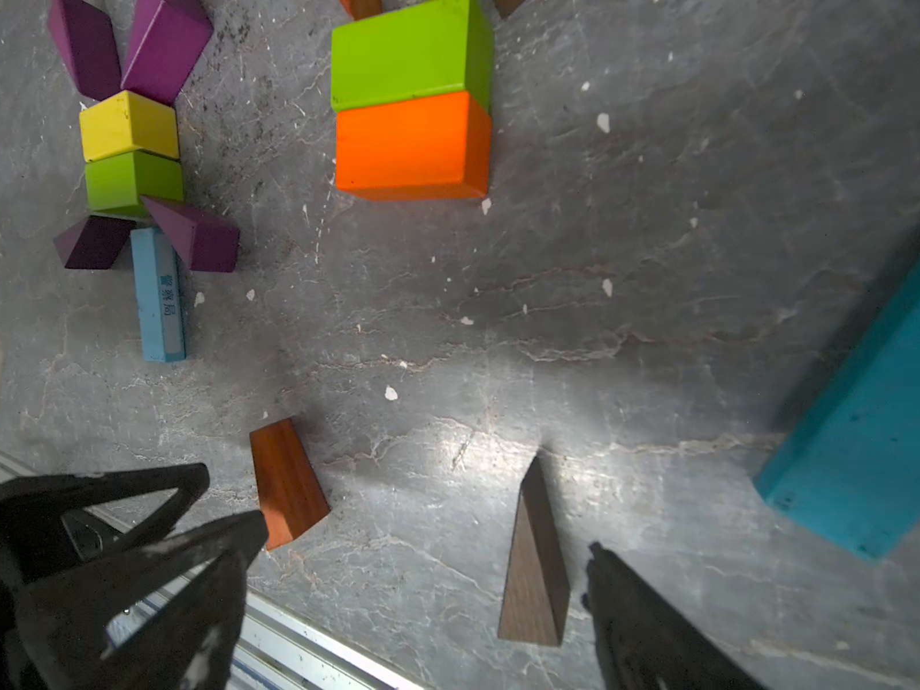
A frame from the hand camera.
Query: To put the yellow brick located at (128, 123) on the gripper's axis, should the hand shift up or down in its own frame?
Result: The gripper should go up.
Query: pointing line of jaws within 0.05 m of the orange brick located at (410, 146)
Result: Nope
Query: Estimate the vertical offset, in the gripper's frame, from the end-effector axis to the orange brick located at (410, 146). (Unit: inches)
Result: It's 3.4 in up.
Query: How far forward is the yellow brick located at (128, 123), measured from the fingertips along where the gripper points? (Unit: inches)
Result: Around 7.7 in to go.
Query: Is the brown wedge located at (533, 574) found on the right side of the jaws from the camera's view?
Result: Yep
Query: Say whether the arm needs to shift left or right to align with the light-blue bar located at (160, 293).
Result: The light-blue bar located at (160, 293)? left.
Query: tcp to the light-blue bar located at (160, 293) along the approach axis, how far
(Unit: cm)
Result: Something like 18.8 cm.
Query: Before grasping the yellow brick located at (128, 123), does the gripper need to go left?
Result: Yep
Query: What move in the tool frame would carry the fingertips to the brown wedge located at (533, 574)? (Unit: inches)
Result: Move 1.6 in right, 2.0 in down and 1.3 in forward.
